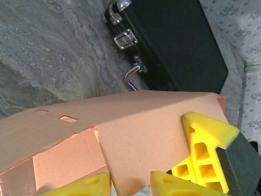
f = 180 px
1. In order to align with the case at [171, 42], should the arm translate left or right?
right
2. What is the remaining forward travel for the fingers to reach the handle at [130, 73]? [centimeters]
25.0 centimeters
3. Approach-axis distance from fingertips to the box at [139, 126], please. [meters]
0.025 meters
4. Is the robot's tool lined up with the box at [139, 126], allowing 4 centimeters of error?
yes
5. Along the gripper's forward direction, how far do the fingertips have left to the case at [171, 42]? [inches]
10.8 inches
